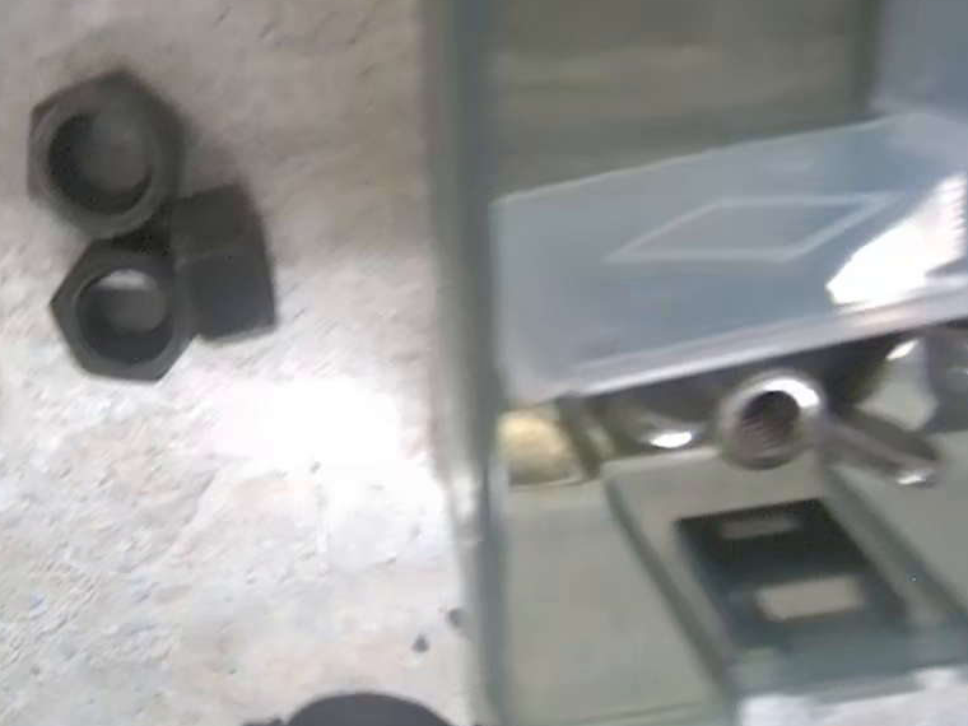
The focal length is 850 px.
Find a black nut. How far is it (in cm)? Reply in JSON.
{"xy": [103, 126], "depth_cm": 12.9}
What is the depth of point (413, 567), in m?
0.165
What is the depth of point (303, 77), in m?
0.132
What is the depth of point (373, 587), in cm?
16.6
